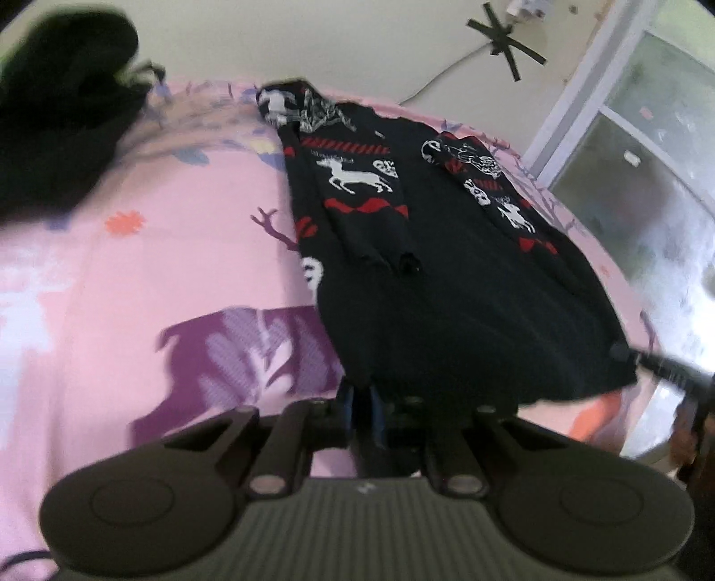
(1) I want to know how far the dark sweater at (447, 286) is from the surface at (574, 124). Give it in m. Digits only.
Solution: 0.692
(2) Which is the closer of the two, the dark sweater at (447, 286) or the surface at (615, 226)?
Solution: dark sweater at (447, 286)
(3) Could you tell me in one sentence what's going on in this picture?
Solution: A dark knitted garment with white animal figures and red trim is spread out on a pink patterned sheet, with a gripper reaching in at the bottom and part of another at the right edge.
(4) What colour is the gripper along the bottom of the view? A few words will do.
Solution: Black or very dark grey
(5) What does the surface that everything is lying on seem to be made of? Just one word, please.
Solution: Fabric
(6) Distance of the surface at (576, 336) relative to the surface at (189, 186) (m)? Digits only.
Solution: 0.369
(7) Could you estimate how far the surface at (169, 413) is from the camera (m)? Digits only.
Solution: 0.127
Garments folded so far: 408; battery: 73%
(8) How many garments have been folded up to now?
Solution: 408 garments
